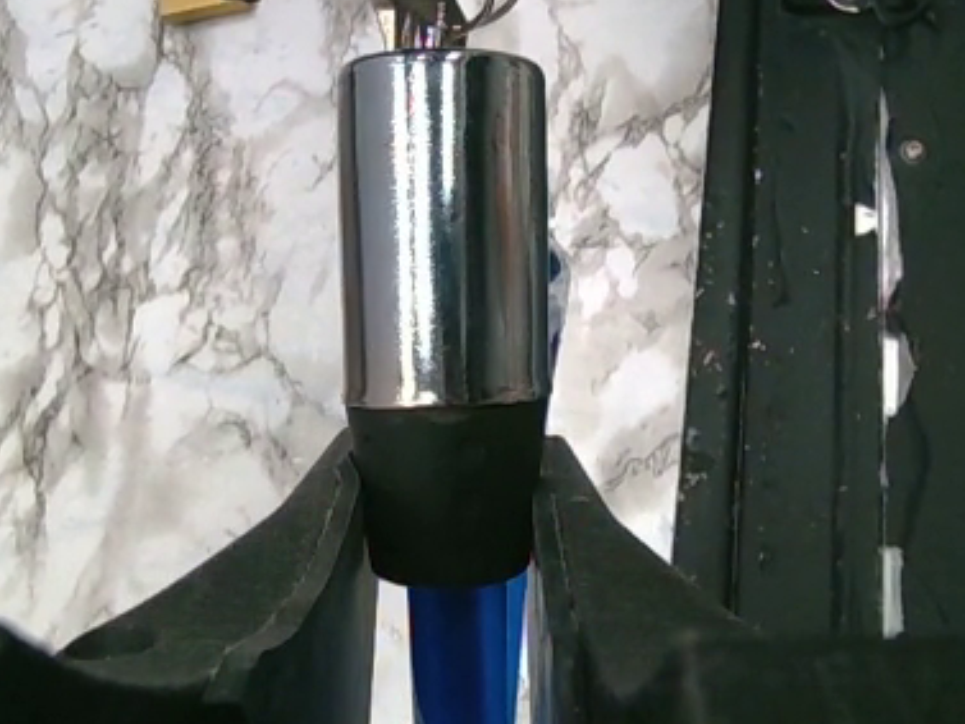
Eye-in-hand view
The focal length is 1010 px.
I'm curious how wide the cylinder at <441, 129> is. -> 2.3 centimetres
